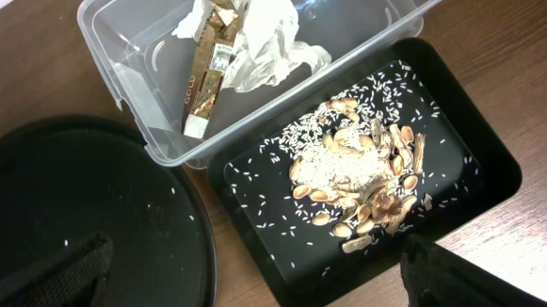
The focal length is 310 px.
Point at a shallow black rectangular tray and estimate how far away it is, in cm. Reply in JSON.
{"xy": [326, 273], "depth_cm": 33.5}
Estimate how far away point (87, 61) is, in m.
0.401
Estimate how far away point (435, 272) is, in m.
0.077
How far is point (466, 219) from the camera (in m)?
0.302
